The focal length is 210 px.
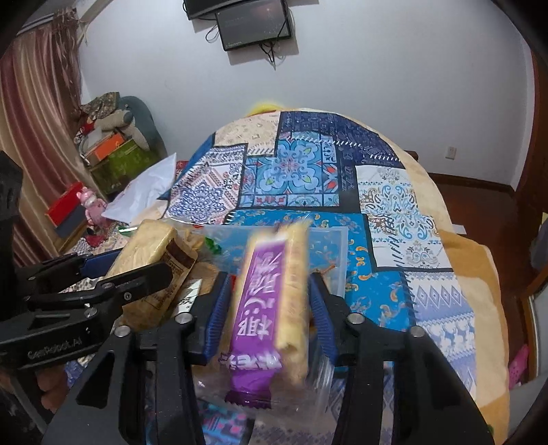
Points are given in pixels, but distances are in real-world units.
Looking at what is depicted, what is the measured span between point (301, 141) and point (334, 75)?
2.841 feet

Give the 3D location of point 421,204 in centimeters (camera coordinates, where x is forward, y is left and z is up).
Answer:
(30.6, -27.3, 4.0)

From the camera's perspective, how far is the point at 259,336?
3.41 inches

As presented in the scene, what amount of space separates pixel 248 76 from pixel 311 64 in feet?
1.228

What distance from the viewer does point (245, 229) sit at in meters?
0.208

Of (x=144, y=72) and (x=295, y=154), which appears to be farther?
(x=144, y=72)

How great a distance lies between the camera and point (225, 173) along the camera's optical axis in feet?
1.424

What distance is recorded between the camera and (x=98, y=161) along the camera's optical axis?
1.033 m

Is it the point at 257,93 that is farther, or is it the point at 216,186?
the point at 257,93

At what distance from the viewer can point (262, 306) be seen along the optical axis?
0.096 meters

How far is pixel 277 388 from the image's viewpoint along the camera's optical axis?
8.1 centimetres

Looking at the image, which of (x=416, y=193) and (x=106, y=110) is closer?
(x=416, y=193)

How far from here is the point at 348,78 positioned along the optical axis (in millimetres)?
895

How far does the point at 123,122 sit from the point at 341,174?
1.537 metres

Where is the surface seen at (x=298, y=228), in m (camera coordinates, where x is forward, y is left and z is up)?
(0.124, -0.018, -0.001)

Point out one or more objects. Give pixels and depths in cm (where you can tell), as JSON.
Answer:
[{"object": "purple-labelled cracker pack", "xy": [271, 301], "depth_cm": 9.6}, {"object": "bin", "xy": [337, 260]}]

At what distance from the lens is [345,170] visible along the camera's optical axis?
373mm

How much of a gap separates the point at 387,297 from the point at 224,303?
17.0 cm
